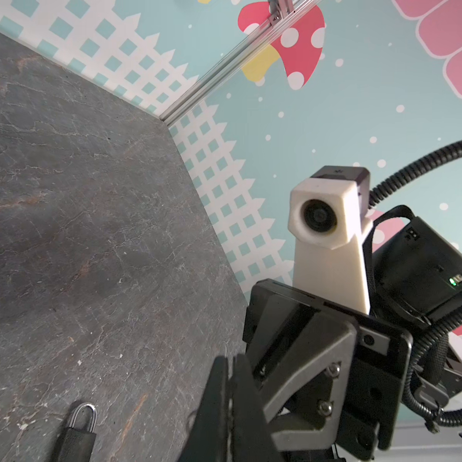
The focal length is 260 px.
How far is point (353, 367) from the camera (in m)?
0.153
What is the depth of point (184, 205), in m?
0.644
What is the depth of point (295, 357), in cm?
12.6
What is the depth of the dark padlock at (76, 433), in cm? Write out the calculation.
Physical span ≈ 3.1 cm
Edges: (63, 430), (95, 438)
Span in the image = √((95 - 63)² + (438 - 430)²) = 33 px
Distance = focal length · physical span / span in the image = 260 · 3.1 / 33 = 24.4 cm
